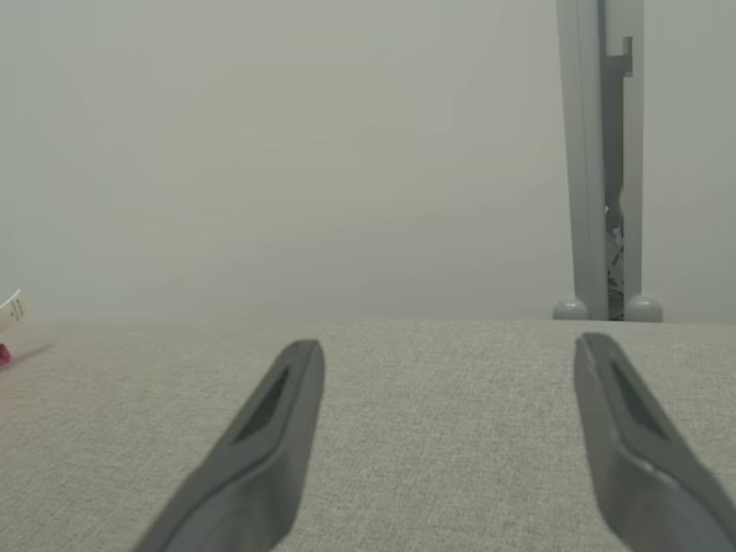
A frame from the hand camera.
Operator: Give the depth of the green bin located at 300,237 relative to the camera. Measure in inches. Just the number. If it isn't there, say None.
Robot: None
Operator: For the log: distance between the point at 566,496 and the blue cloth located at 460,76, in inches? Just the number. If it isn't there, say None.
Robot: None
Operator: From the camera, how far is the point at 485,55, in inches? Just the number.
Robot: 22.5
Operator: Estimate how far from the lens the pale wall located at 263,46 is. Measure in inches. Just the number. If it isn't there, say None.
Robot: 25.7
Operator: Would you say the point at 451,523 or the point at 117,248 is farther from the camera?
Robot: point at 117,248
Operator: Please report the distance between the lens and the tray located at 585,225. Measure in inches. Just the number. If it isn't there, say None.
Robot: None
